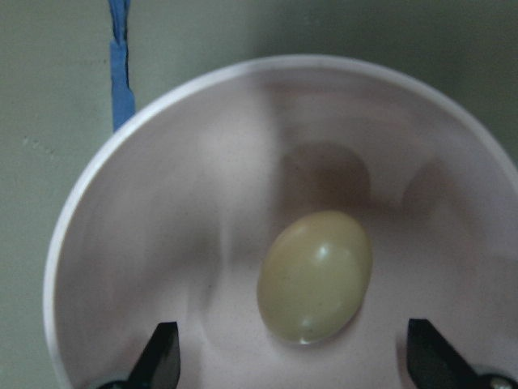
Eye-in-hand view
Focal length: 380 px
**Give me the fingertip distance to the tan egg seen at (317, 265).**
3.5 centimetres

